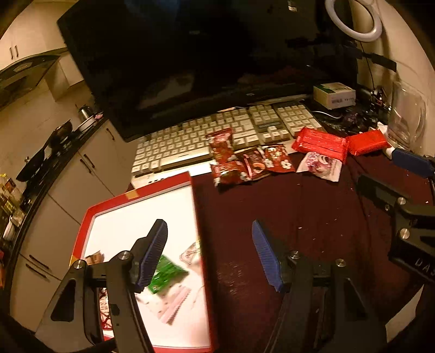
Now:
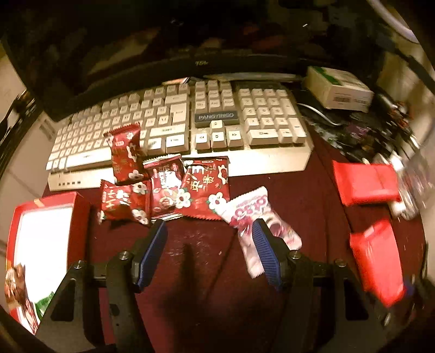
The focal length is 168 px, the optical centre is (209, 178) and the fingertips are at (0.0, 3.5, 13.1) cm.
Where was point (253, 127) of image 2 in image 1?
[292, 126]
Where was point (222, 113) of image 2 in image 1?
[273, 122]
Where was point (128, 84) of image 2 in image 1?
[201, 110]
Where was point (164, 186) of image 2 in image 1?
[254, 161]
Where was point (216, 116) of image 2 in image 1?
[270, 124]
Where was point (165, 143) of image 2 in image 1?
[246, 140]
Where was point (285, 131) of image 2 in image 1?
[309, 125]
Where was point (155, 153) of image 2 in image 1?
[240, 146]
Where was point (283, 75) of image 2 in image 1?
[299, 95]
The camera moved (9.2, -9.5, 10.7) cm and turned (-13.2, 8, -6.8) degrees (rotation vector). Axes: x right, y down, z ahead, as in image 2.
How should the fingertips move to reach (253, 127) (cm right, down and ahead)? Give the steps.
Match in image 1: (292, 126)
Lens distortion: too large to triangulate
Estimated depth ≈ 18.7 cm
Right of the camera ≈ 5.2 cm
Down from the camera ≈ -6.0 cm
Offset = (right, down, depth) - fingertips = (5.2, -6.0, 18.7) - (0.0, 3.5, 13.1) = (5.2, -9.5, 5.6) cm
If I closed now, would that point be between the fingertips? no
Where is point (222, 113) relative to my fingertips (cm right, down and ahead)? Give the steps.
Match in image 1: (273, 122)
Lens distortion: too large to triangulate
Estimated depth ≈ 20.5 cm
Right of the camera ≈ 1.7 cm
Down from the camera ≈ -8.4 cm
Offset = (right, down, depth) - fingertips = (1.7, -8.4, 20.5) - (0.0, 3.5, 13.1) = (1.7, -11.9, 7.4) cm
If I closed now, would that point be between the fingertips? no
